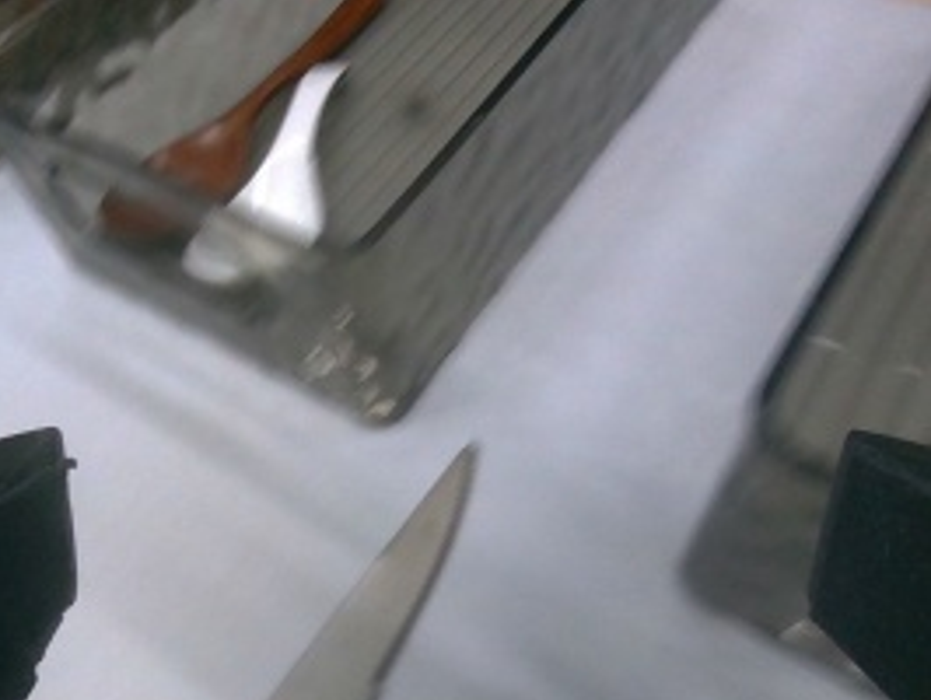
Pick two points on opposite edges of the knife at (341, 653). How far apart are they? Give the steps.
Actual size ≈ 2.0 cm
Edges: (315, 634), (380, 682)
Size in pixels = √((380 − 315)² + (682 − 634)²) = 81 px
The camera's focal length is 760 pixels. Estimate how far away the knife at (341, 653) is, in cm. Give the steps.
Distance = focal length × actual size / size in pixels = 760 × 2.0 / 81 = 18.8 cm
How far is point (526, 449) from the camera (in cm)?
21.6
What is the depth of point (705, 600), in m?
0.183
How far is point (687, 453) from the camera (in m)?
0.208
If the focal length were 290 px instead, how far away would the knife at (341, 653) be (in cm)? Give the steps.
Distance = focal length × actual size / size in pixels = 290 × 2.0 / 81 = 7.2 cm
